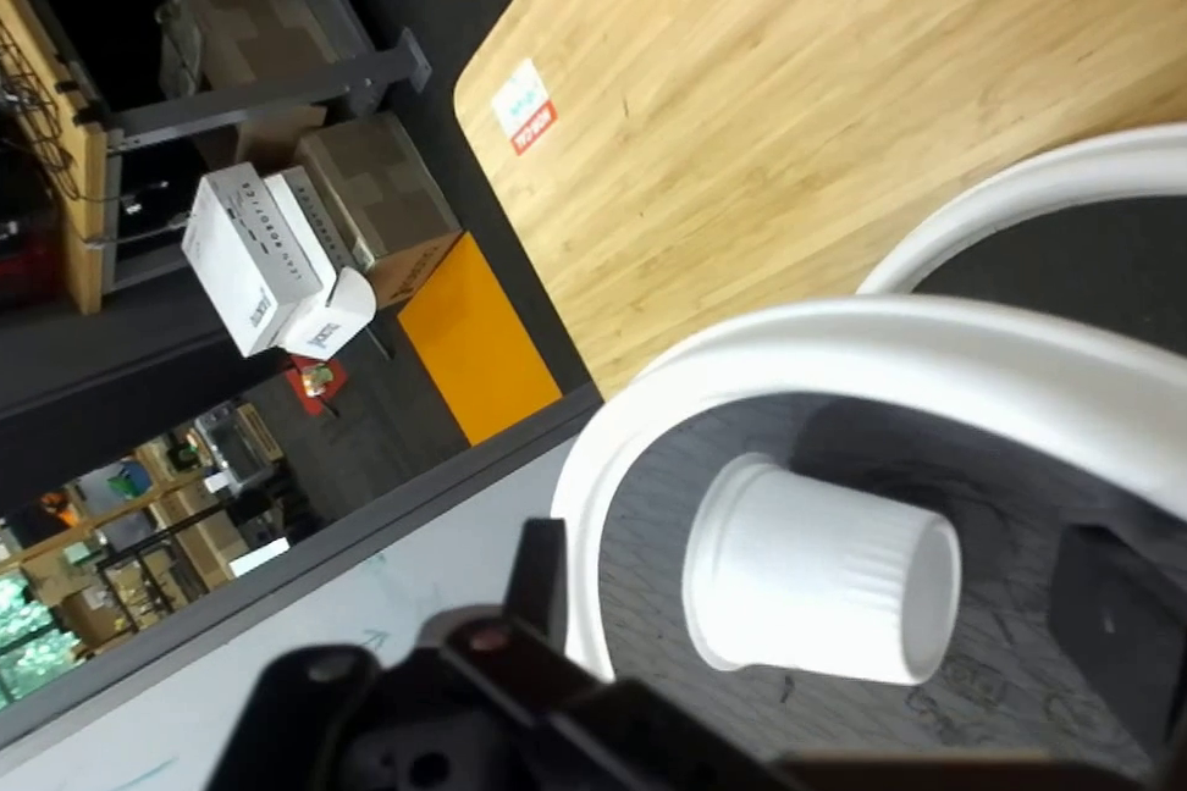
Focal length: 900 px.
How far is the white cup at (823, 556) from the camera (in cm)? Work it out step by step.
True span ≈ 4.0 cm
Edges: (814, 671), (829, 484)
Span in the image = √((829 − 814)² + (671 − 484)²) = 188 px
Distance = focal length × true span / span in the image = 900 × 4.0 / 188 = 19.1 cm
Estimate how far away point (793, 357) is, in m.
0.19
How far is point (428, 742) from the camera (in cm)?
11.2
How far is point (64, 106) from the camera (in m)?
1.49
